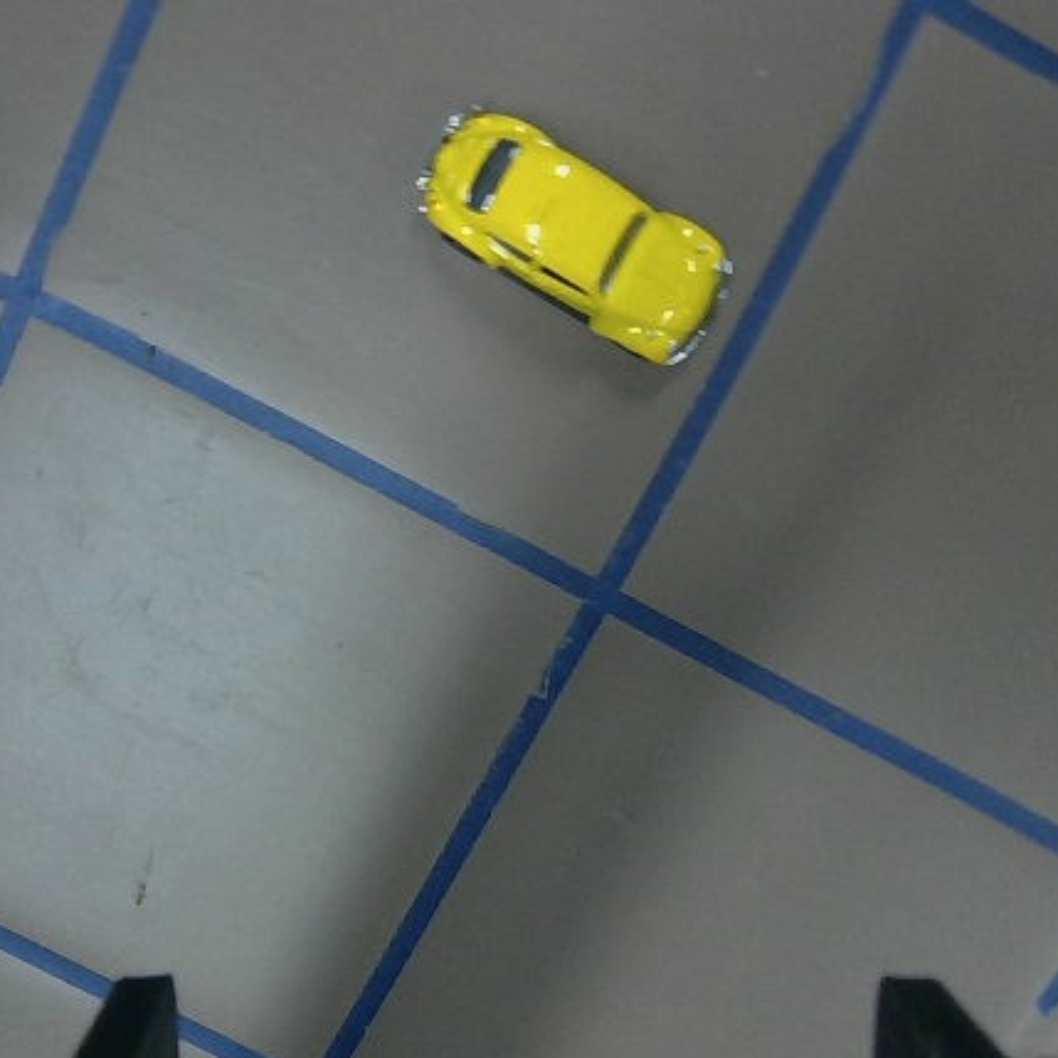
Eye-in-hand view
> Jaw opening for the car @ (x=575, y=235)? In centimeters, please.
4.2 cm.
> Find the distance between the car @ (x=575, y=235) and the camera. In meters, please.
0.377 m.
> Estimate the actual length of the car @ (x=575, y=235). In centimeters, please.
10.9 cm.
